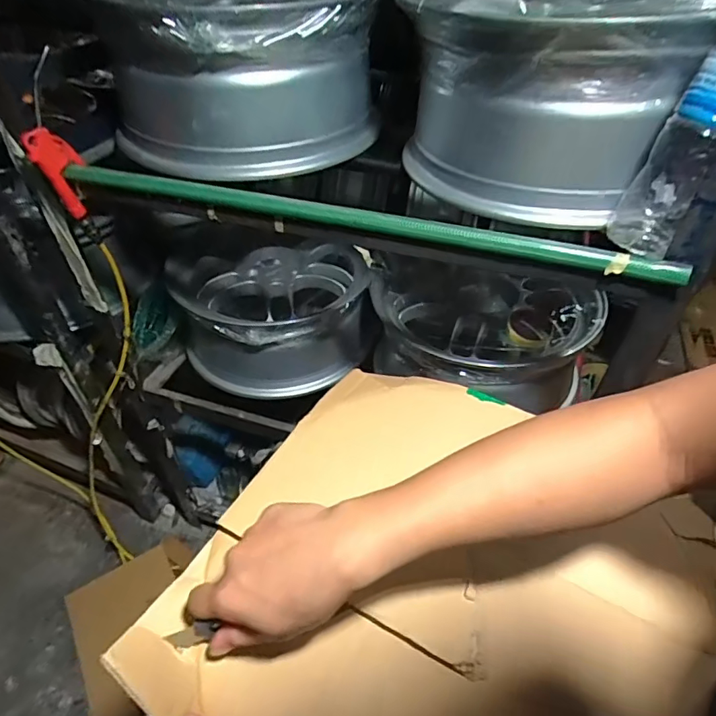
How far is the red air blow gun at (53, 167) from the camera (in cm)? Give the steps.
Endpoints: (24, 133), (86, 217)
Real size ≈ 15.6 cm
Apparent size = √((86 - 24)² + (217 - 133)²) = 104 px
Focal length ≈ 490 px
Distance from the camera = focal length × real size / apparent size = 490 × 15.6 / 104 = 73.5 cm
